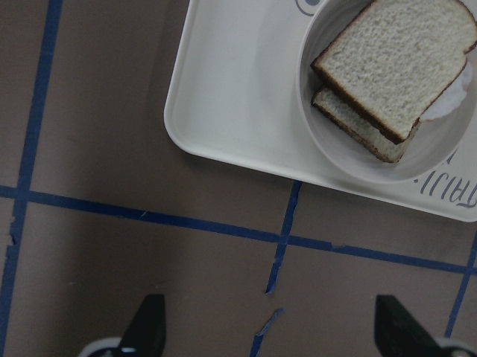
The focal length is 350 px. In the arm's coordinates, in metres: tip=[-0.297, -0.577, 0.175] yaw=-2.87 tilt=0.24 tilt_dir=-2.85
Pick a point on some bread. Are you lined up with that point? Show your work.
Bread: pixel (398, 55)
Where the gripper would land: (210, 221)
Error right in the image ≈ 0.161 m
Error up in the image ≈ 0.147 m
Image right, in the arm's axes = (cos(yaw), sin(yaw)) = (cos(-2.87), sin(-2.87)) = (-0.963, -0.268)
Image up, in the arm's axes = (-sin(yaw), cos(yaw)) = (0.268, -0.963)
Move = error right * image right + error up * image up = 0.161 * (-0.963, -0.268) + 0.147 * (0.268, -0.963) = (-0.116, -0.185) m
New position = tip + move = (-0.297, -0.577) + (-0.116, -0.185) = (-0.413, -0.762) m
Distance to move = sqrt((-0.116)^2 + (-0.185)^2) = 0.218 m
Lined up (within 0.02 m)? 0.218 >= 0.02, so no
